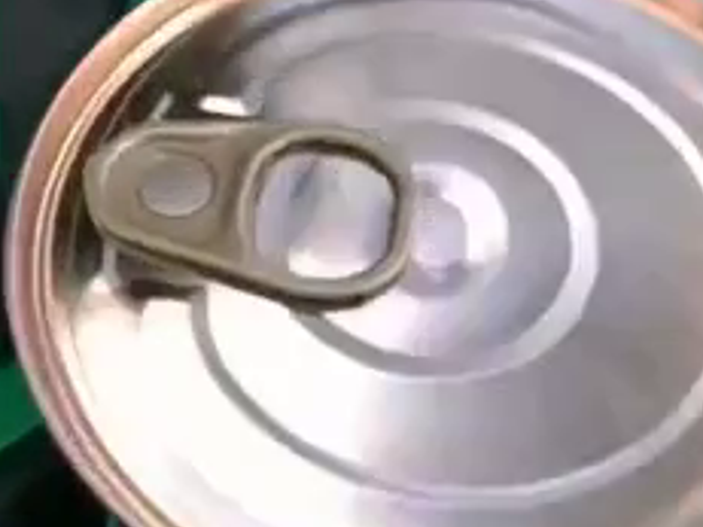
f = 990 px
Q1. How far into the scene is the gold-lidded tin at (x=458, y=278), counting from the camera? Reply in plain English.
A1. The camera is separated from the gold-lidded tin at (x=458, y=278) by 9.4 centimeters.

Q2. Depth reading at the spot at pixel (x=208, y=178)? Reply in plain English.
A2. From the lens, the spot at pixel (x=208, y=178) is about 9.5 centimeters away.

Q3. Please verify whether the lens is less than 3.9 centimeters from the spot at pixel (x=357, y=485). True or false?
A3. False.

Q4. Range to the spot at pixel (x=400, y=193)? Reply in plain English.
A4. The scene depth at the spot at pixel (x=400, y=193) is 9.4 centimeters.

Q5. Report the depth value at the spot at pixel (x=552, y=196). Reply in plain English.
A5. The camera is separated from the spot at pixel (x=552, y=196) by 9.9 centimeters.

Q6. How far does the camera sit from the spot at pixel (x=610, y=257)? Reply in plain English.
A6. From the lens, the spot at pixel (x=610, y=257) is about 9.6 centimeters away.

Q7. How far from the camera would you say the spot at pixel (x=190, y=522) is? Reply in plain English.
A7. The scene depth at the spot at pixel (x=190, y=522) is 8.1 centimeters.

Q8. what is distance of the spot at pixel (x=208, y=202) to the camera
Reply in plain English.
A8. From where the picture was taken, the spot at pixel (x=208, y=202) is about 9.4 centimeters away.

